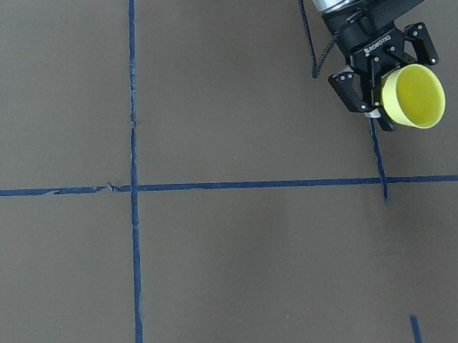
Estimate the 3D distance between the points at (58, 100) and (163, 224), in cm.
27.4
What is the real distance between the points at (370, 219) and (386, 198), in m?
0.04
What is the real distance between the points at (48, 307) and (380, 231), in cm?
51.3
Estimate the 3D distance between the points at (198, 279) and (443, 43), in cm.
62.4
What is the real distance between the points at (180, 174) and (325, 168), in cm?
23.6
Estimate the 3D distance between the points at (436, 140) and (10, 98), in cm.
71.6
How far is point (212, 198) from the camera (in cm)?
82.9
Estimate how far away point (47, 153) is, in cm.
85.0
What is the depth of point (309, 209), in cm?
83.7
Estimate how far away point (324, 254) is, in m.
0.81
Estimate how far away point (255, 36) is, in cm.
96.3
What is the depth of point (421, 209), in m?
0.84
